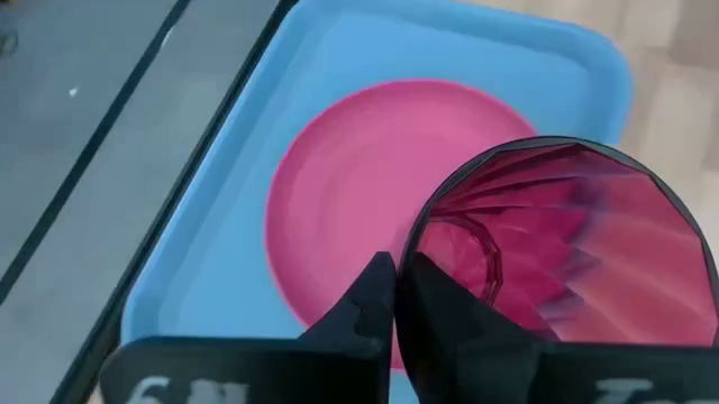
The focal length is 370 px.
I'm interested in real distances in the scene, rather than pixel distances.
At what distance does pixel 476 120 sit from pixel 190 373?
1.073ft

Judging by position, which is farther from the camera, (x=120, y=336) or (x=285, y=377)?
(x=120, y=336)

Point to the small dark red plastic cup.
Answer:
(562, 253)

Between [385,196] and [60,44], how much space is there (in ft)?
5.125

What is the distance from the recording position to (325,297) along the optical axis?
1.030 ft

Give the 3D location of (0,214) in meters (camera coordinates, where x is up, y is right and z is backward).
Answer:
(-0.027, -1.083, -1.079)

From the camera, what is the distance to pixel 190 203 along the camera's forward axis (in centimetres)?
35.7

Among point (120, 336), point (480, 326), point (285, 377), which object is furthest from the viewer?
point (120, 336)

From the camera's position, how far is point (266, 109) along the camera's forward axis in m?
0.399

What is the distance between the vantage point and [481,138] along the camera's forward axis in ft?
1.072

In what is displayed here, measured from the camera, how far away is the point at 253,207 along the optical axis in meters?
0.367

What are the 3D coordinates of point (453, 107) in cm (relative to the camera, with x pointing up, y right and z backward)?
(9.0, 8.2, -33.0)

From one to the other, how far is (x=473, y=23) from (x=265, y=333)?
36.2 cm

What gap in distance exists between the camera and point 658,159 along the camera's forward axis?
31.3cm

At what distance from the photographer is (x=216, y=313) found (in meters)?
0.335

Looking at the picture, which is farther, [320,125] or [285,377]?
[320,125]

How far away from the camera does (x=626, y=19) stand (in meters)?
0.360

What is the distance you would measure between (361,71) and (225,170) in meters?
0.179
